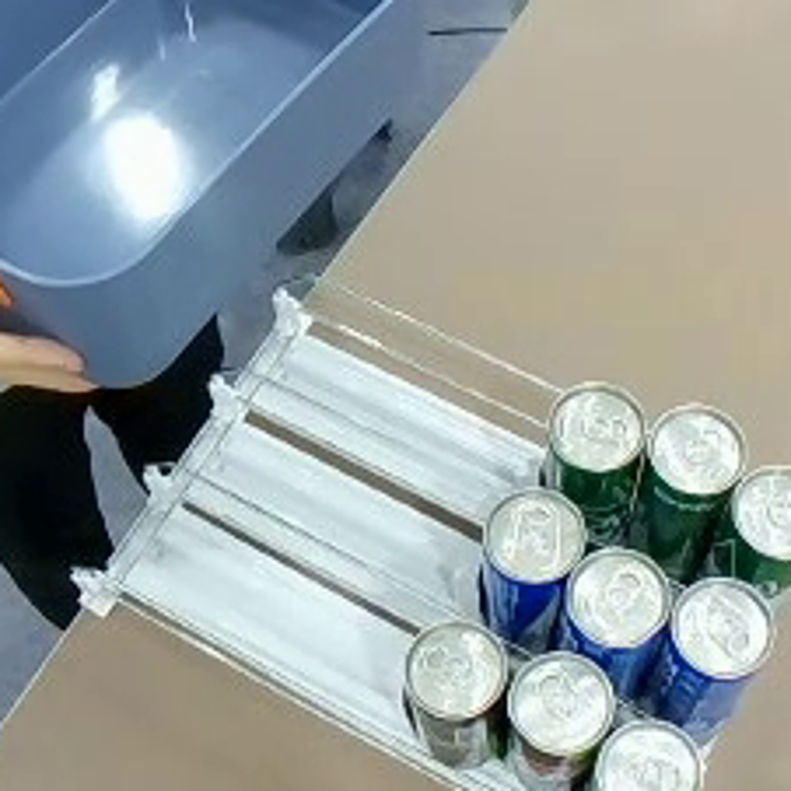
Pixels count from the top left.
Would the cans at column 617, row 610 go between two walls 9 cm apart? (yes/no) Yes
